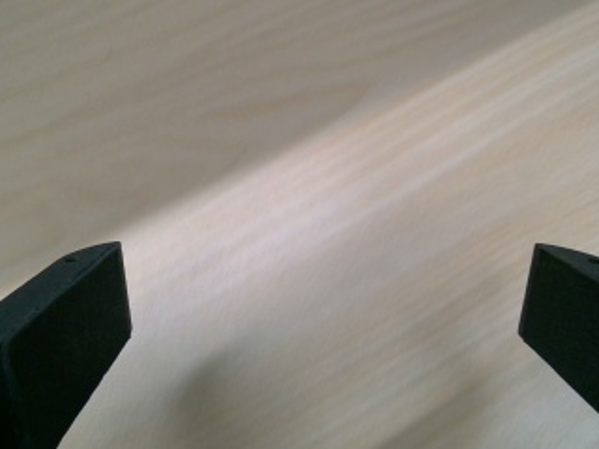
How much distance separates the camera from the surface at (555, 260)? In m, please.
About 0.084 m from the camera.
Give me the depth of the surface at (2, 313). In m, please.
The camera is 0.062 m from the surface at (2, 313).
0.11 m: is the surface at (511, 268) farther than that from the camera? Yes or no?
yes
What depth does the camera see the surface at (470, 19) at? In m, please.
Close to 0.243 m.
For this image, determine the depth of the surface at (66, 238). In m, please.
It's roughly 0.193 m from the lens.
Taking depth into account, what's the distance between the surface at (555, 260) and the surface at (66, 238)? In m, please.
Roughly 0.198 m.
